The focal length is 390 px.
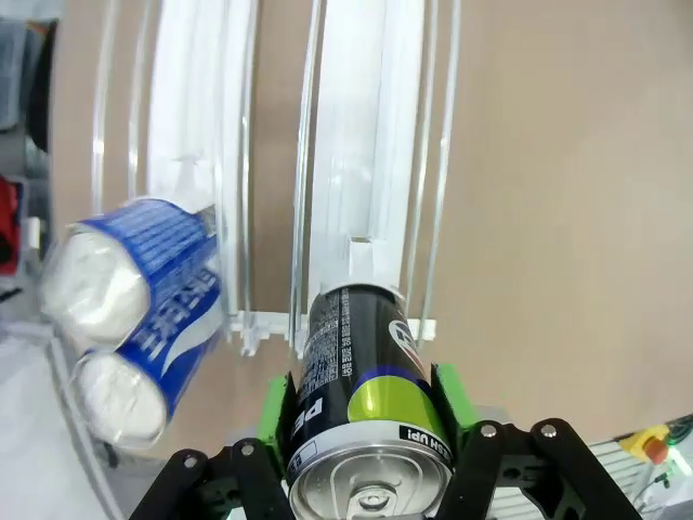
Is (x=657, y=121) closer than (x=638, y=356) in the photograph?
Yes

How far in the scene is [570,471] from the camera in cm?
8.0

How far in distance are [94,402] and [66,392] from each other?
1566 millimetres

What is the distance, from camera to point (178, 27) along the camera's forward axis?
0.688ft

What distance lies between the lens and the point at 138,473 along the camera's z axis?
1377 millimetres

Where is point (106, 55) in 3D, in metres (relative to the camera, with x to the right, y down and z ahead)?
(-0.182, -0.165, 0.213)

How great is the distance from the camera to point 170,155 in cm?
23.8

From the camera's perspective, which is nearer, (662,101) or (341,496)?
(341,496)

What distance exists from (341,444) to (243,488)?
2.9 cm

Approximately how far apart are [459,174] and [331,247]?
10.3 centimetres

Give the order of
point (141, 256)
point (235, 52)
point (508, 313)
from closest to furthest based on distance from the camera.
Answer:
1. point (141, 256)
2. point (235, 52)
3. point (508, 313)

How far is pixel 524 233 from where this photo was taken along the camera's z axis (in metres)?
0.280

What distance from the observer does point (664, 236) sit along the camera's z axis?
0.950 ft

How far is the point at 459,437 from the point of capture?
103 mm

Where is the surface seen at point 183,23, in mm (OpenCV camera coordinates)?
(-117, -175, 209)

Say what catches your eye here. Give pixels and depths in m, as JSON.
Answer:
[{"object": "dispenser", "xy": [374, 163], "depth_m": 0.250}, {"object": "black Pepsi can", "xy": [356, 347], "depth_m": 0.138}]

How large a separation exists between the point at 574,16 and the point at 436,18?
0.393ft

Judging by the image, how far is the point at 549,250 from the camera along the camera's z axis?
28.6 cm
